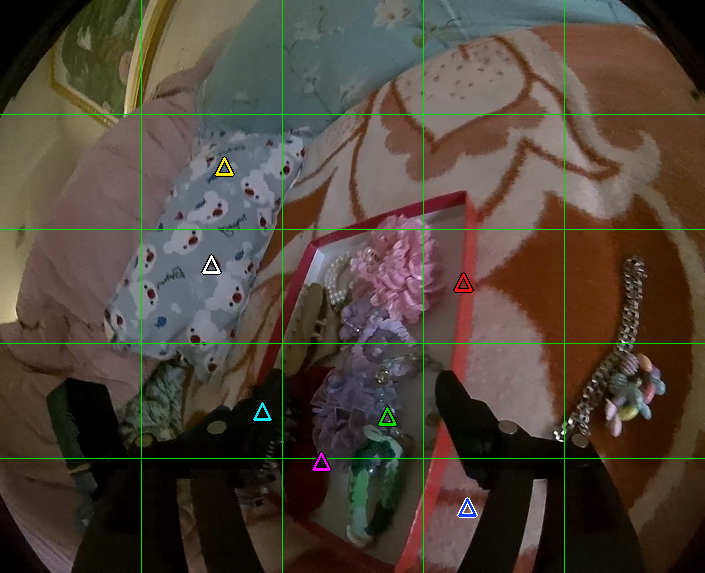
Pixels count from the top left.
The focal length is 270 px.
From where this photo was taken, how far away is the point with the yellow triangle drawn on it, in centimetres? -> 43 cm.
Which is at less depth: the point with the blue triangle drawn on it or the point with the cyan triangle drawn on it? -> The point with the cyan triangle drawn on it.
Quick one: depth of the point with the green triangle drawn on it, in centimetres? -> 17 cm.
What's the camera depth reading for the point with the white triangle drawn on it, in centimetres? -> 41 cm.
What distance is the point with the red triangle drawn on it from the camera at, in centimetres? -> 17 cm.
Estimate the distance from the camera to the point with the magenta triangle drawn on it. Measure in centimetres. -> 19 cm.
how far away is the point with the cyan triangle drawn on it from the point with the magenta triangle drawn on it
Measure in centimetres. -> 14 cm.
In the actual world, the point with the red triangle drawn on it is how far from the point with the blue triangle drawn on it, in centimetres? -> 14 cm.
